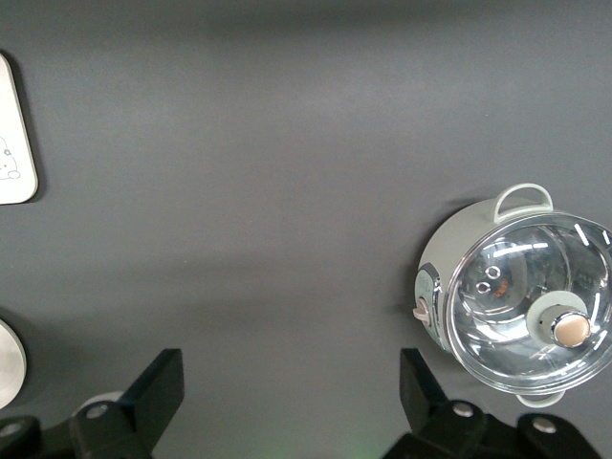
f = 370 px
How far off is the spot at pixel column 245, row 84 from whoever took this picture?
roughly 51.9 centimetres
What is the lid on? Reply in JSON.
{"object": "clear lid", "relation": "on", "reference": "white pot"}
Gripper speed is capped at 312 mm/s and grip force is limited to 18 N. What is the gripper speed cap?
312 mm/s
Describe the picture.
A white electric pot with a clear lid sits on a plain gray surface, with parts of two pale objects at the left edge and black gripper fingers at the bottom.
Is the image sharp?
Yes, it is mostly sharp, with soft shadows and bright reflections on the lid.
